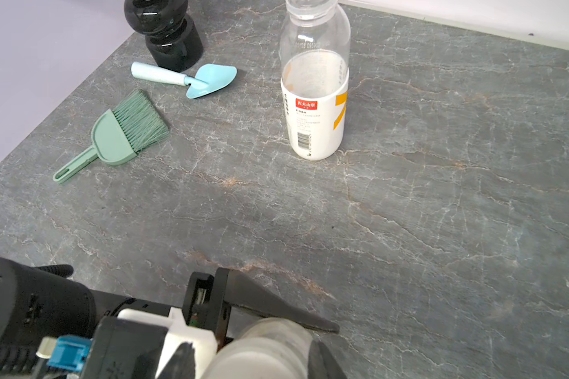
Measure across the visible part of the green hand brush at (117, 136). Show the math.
Physical span ≈ 19.4 cm
Opposite edges: (55, 181), (155, 110)
Span in the image = √((155 − 55)² + (181 − 110)²) = 123 px
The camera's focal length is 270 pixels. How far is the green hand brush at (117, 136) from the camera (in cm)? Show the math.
Distance from the camera = focal length × physical span / span in the image = 270 × 19.4 / 123 = 42.6 cm
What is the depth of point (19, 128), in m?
0.521
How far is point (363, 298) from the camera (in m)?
0.274
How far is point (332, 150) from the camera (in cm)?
33.6
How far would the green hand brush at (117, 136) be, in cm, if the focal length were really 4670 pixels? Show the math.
Distance from the camera = focal length × physical span / span in the image = 4670 × 19.4 / 123 = 736.6 cm
